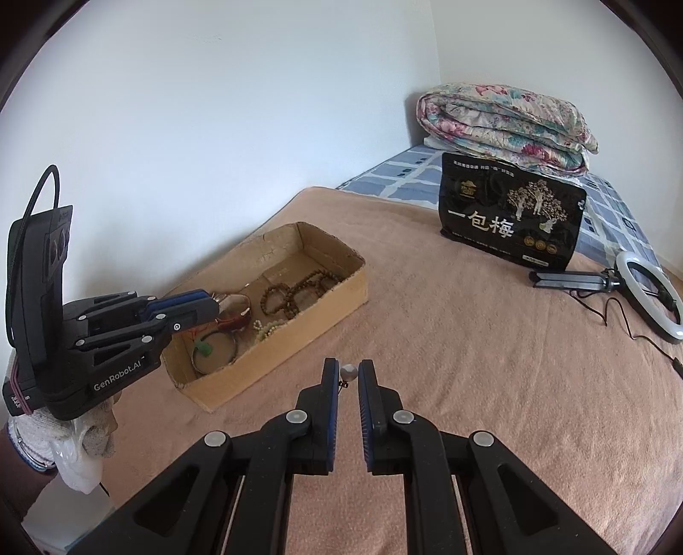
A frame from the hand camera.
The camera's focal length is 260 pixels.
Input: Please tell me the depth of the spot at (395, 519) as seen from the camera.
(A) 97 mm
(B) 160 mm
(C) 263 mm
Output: B
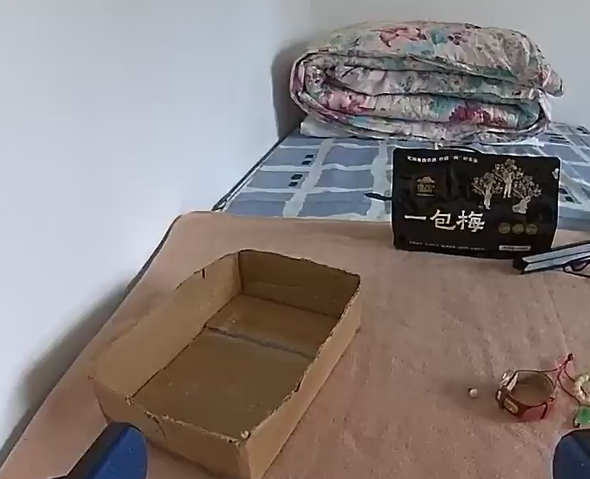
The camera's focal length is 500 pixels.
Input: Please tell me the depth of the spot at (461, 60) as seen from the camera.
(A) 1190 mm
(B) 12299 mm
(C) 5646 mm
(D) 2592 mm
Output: A
